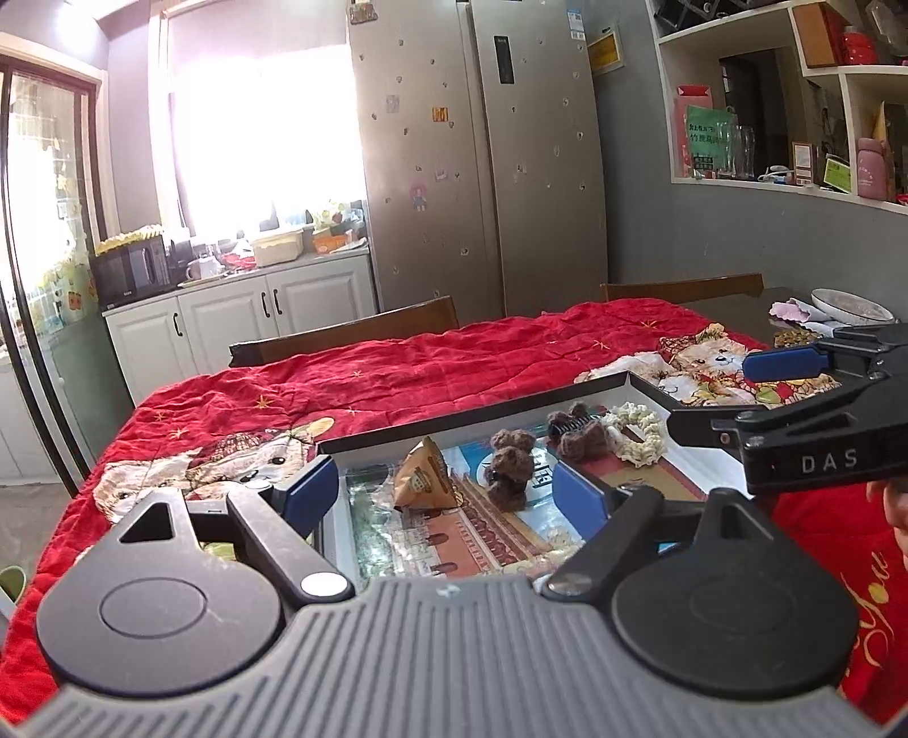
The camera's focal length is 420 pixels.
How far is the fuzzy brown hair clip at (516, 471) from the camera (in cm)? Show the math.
True span ≈ 3.1 cm
Opposite edges: (489, 466), (532, 474)
Span in the image = √((532 − 489)² + (474 − 466)²) = 44 px
Distance = focal length × true span ÷ span in the image = 420 × 3.1 ÷ 44 = 29.6 cm
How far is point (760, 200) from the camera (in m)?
0.873
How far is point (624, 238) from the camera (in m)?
1.541
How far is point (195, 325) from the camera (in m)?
1.665
